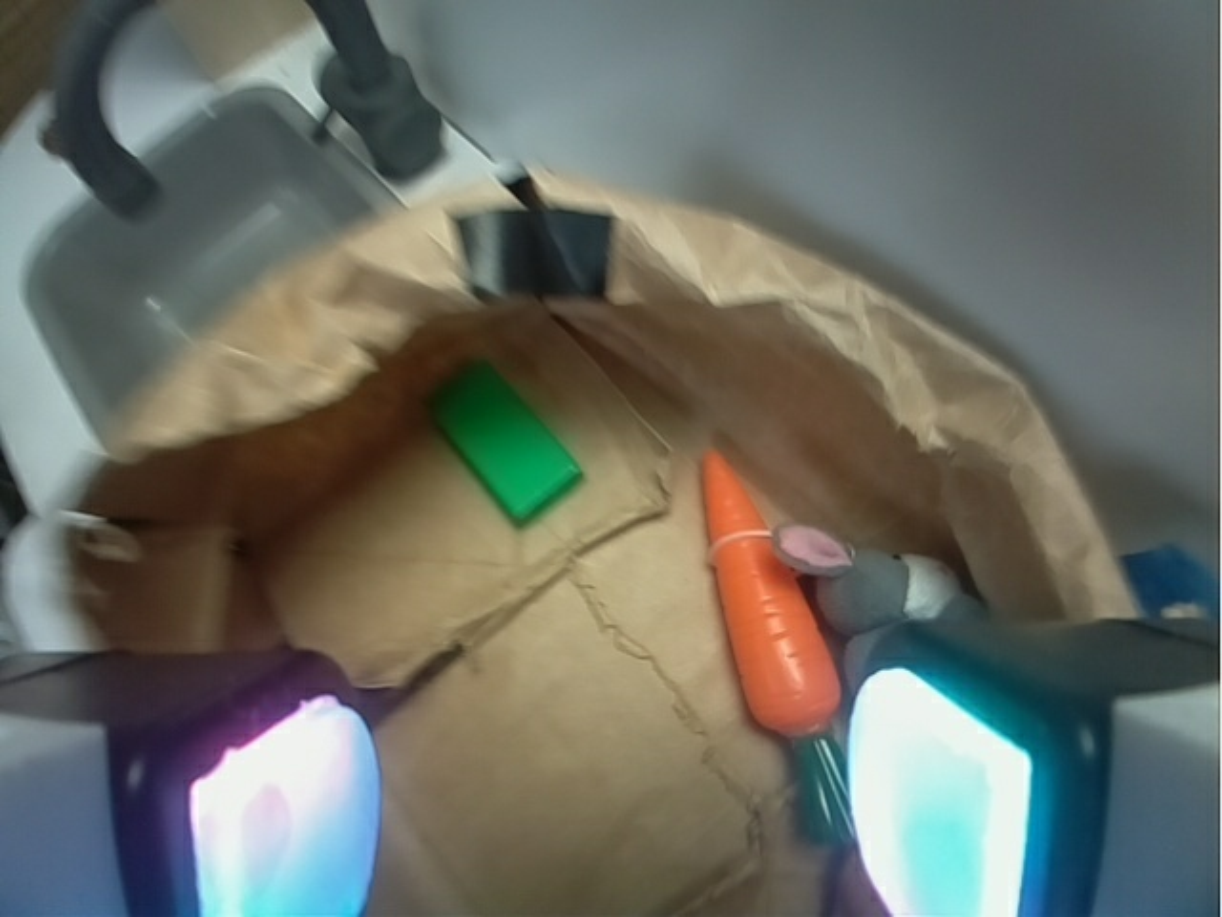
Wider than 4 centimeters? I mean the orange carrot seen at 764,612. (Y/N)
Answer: N
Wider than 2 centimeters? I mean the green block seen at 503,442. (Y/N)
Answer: Y
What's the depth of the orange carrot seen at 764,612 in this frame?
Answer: 19.6 centimeters
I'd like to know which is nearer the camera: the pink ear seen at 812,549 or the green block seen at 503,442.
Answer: The pink ear
